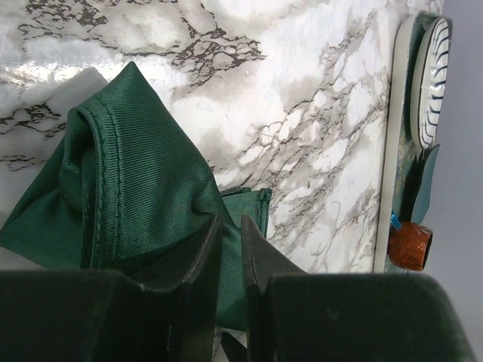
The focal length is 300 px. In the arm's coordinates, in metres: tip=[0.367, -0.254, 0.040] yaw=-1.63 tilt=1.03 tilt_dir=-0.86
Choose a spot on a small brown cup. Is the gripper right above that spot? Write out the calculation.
Small brown cup: pixel (410, 243)
Where the gripper would land: (213, 216)
Error right in the image ≈ 0.396 m
Error up in the image ≈ -0.147 m
Image right, in the arm's axes = (cos(yaw), sin(yaw)) = (cos(-1.63), sin(-1.63)) = (-0.059, -0.998)
Image up, in the arm's axes = (-sin(yaw), cos(yaw)) = (0.998, -0.059)
Move = error right · image right + error up · image up = 0.396 · (-0.059, -0.998) + (-0.147) · (0.998, -0.059) = (-0.170, -0.387) m
New position = tip + move = (0.367, -0.254) + (-0.170, -0.387) = (0.197, -0.641) m
Distance to move = √((-0.170)² + (-0.387)²) = 0.423 m
Lined up (within 0.02 m)? 0.423 ≥ 0.02, so no
